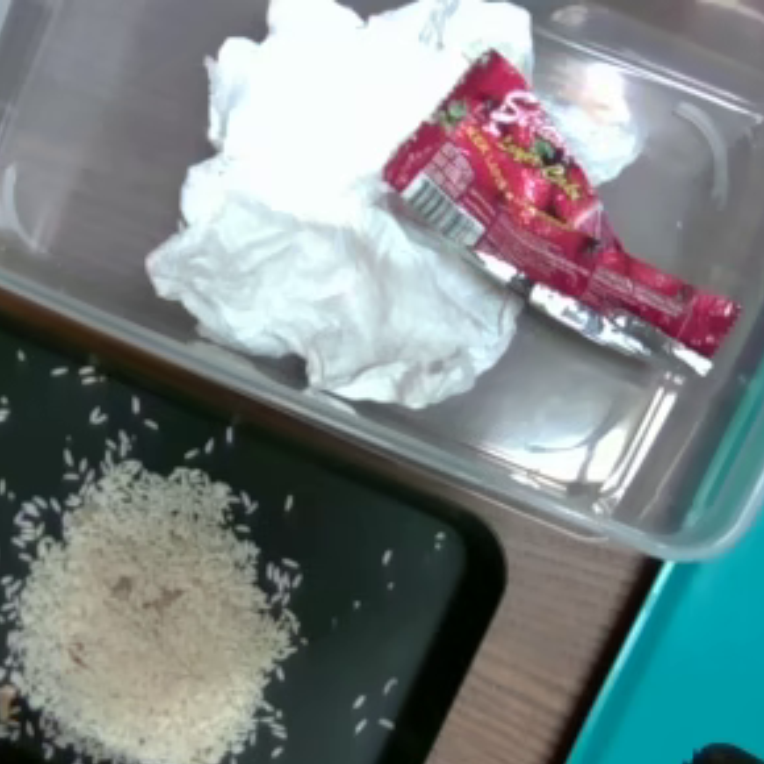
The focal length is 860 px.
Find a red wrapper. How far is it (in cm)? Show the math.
Location: (486, 172)
Endpoints: (437, 113), (692, 368)
Size in the image = sqrt((692 - 437)**2 + (368 - 113)**2) = 361 px
Actual size ~ 13.0 cm
Distance from the camera = focal length * actual size / size in the image = 860 * 13.0 / 361 = 31.0 cm
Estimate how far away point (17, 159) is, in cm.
36.2
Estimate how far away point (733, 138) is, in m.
0.329
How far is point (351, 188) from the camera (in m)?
0.326
